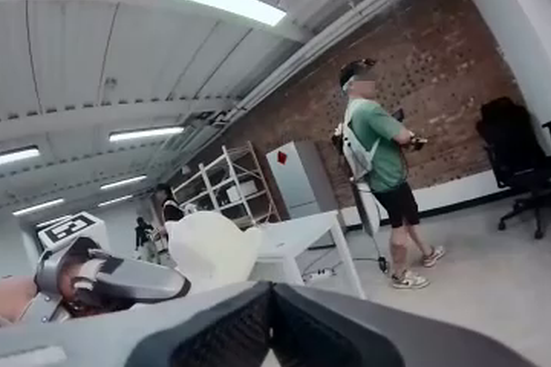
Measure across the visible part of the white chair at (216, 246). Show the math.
Real span ~ 8.6 cm
Endpoints: (170, 256), (260, 238)
Apparent span = sqrt((260 - 170)**2 + (256 - 238)**2) = 92 px
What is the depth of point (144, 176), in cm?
534.8
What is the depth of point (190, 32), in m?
2.15
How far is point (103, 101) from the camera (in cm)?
256.4
